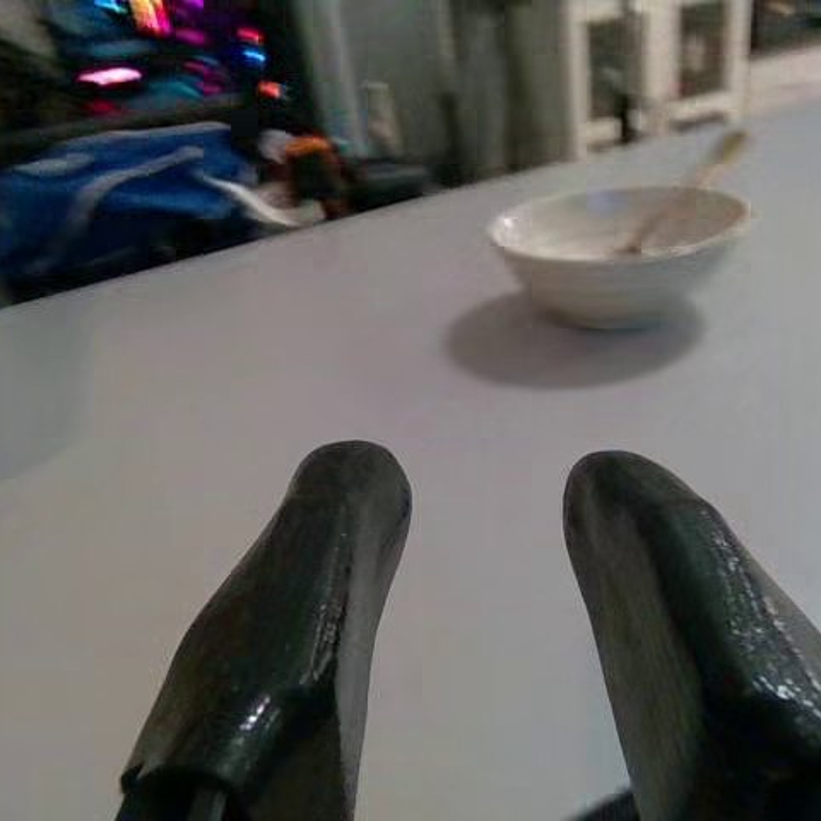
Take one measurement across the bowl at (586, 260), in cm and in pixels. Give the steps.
True size ≈ 12.5 cm
Edges: (509, 266), (729, 250)
Apparent size = √((729 - 509)² + (266 - 250)²) = 221 px
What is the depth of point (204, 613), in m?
0.067
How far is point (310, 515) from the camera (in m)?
0.075
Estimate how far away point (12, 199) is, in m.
0.770
